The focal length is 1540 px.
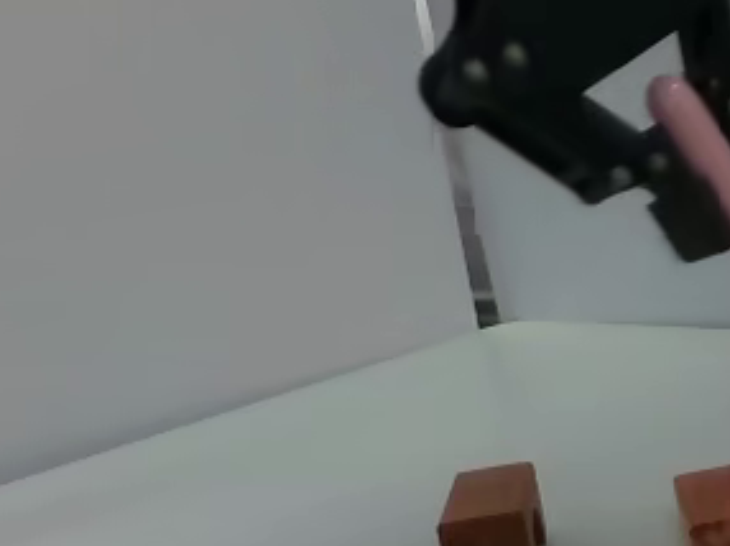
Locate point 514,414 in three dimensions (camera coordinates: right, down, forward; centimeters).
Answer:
(7.5, 7.1, 77.4)

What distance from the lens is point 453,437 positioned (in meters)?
0.75

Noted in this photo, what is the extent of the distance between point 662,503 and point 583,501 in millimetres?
35

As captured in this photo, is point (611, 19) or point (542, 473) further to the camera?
point (542, 473)

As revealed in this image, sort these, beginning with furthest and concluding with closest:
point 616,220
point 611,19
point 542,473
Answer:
point 616,220 → point 542,473 → point 611,19

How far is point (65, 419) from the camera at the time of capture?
35.32 inches

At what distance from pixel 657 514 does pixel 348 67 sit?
469mm

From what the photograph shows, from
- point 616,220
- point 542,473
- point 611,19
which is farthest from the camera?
point 616,220

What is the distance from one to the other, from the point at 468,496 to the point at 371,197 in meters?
0.46

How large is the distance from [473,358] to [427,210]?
0.363 feet

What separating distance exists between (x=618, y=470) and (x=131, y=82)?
40.8cm

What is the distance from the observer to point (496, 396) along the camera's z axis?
2.698 feet

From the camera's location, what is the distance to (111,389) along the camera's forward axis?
90.8 cm

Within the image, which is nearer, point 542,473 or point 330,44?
point 542,473

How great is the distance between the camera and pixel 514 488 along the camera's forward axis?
1.744ft

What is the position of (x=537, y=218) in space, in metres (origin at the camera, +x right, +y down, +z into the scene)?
(0.108, -0.034, 0.966)

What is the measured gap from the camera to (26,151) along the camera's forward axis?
88.0cm

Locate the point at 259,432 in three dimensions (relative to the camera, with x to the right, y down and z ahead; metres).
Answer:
(-0.060, 0.090, 0.865)

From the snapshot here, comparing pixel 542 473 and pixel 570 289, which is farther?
pixel 570 289

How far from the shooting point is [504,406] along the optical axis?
798 millimetres

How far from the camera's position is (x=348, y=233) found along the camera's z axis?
3.185 ft

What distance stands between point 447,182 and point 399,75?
76mm

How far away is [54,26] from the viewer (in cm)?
88.3
